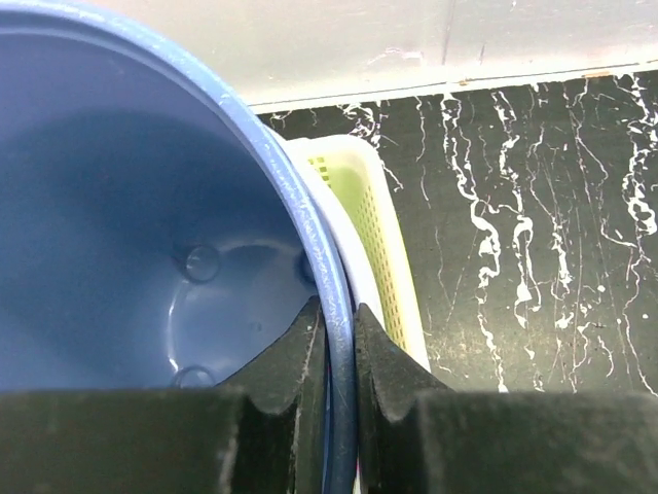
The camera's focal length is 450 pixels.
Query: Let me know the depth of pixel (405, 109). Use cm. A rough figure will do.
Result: 54
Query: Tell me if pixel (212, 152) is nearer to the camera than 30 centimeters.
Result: Yes.
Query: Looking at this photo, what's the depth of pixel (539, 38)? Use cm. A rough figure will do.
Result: 49
